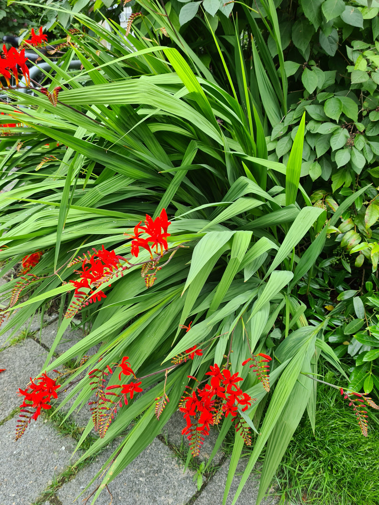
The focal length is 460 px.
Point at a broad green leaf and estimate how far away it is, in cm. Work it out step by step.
Location: (294, 165)
Edge pixels: (288, 204), (304, 112)
Size in the image = √((304 - 288)² + (204 - 112)²) = 93 px
Physical size ≈ 27.5 cm
Distance = focal length × physical size / size in the image = 460 × 27.5 / 93 = 136.0 cm
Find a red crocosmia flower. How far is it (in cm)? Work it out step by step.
Location: (36, 400)
Edge pixels: (15, 438), (49, 377)
Size in the image = √((49 - 15)² + (438 - 377)²) = 70 px
Physical size ≈ 18.2 cm
Distance = focal length × physical size / size in the image = 460 × 18.2 / 70 = 119.6 cm
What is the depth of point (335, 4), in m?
1.426
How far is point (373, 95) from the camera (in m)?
1.593
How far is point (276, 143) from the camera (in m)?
1.684
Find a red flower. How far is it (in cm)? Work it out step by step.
Location: (95, 274)
Edge pixels: (69, 317), (111, 250)
Size in the image = √((111 - 69)² + (317 - 250)²) = 79 px
Physical size ≈ 18.3 cm
Distance = focal length × physical size / size in the image = 460 × 18.3 / 79 = 106.6 cm
